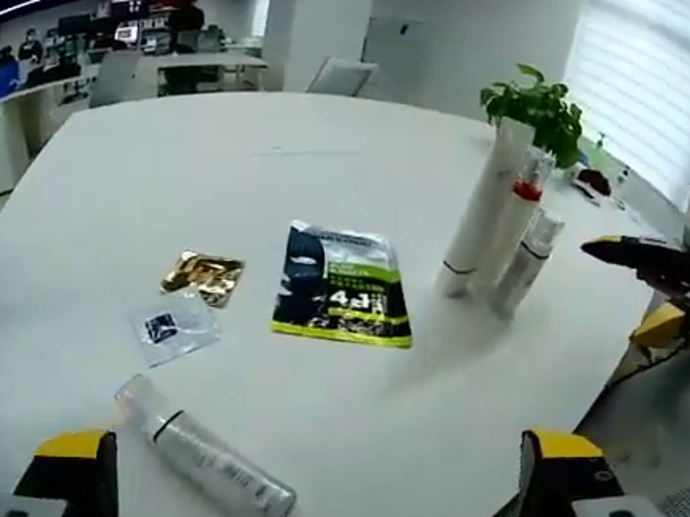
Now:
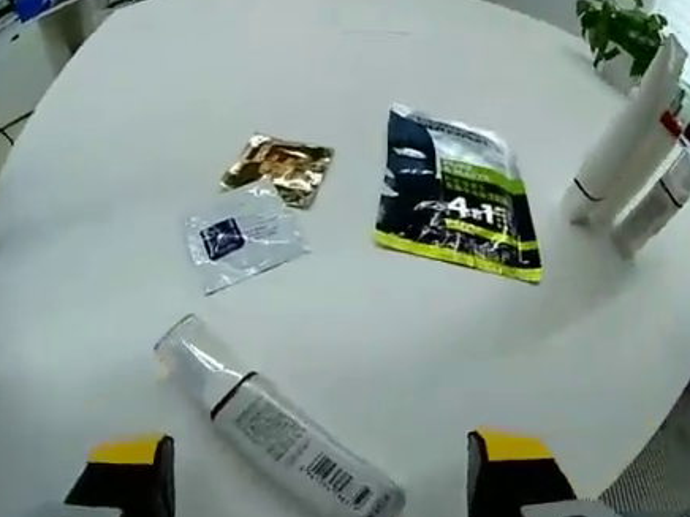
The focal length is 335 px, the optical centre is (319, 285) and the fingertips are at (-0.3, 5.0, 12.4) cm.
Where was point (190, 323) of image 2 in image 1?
[138, 381]
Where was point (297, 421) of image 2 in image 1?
[214, 442]
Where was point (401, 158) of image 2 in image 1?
[296, 265]
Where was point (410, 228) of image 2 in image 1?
[300, 317]
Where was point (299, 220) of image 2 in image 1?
[217, 316]
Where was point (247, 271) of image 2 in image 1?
[179, 351]
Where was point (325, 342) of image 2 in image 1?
[234, 399]
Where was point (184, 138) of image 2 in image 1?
[132, 249]
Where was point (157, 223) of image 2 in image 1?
[112, 314]
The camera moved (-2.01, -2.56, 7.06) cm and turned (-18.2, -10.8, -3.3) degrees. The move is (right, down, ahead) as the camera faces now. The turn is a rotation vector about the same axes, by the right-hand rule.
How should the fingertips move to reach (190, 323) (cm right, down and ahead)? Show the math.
Same point in image 1: (138, 381)
Lens distortion: too large to triangulate
Estimated depth: about 14.3 cm
Right of the camera: about -5.8 cm
Down from the camera: about 1.7 cm
From the fingertips = (right, down, depth) - fingertips = (-5.8, 1.7, 14.3) - (-0.3, 5.0, 12.4) = (-5.5, -3.3, 1.9) cm
Between the fingers? no
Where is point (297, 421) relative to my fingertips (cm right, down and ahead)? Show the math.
Same point in image 1: (214, 442)
Lens distortion: too large to triangulate
Estimated depth: about 12.3 cm
Right of the camera: about -0.9 cm
Down from the camera: about 5.3 cm
From the fingertips = (right, down, depth) - fingertips = (-0.9, 5.3, 12.3) - (-0.3, 5.0, 12.4) = (-0.6, 0.3, -0.1) cm
Between the fingers? yes
